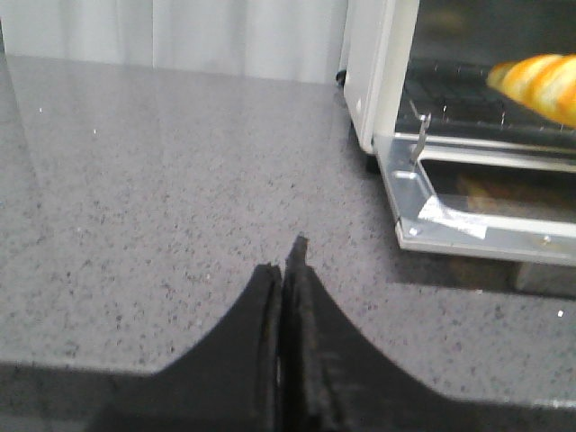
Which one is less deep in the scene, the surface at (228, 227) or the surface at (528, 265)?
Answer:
surface at (528, 265)
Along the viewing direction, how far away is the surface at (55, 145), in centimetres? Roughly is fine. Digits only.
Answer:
42
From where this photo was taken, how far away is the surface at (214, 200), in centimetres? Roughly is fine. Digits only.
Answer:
34
